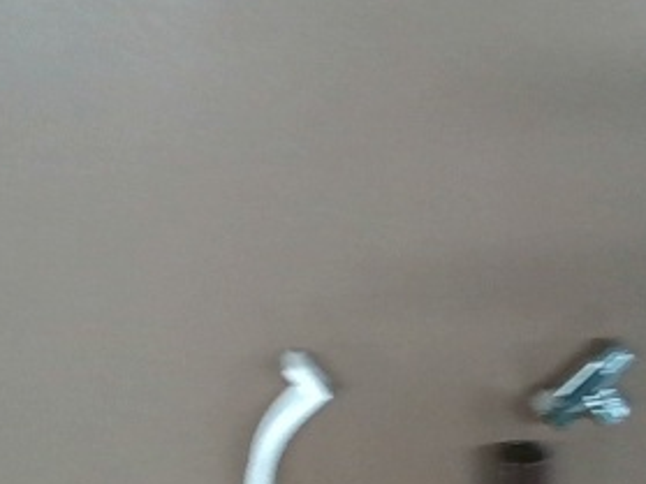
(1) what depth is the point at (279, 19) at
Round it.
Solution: Approx. 19 inches.
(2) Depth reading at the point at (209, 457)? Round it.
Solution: Approx. 21 inches.
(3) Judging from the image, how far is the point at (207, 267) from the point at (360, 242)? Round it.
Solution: Approx. 3 inches.
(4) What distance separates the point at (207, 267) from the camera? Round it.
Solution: Approx. 20 inches.
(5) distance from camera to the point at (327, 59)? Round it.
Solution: Approx. 19 inches.
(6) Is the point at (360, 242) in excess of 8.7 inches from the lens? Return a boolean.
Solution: True
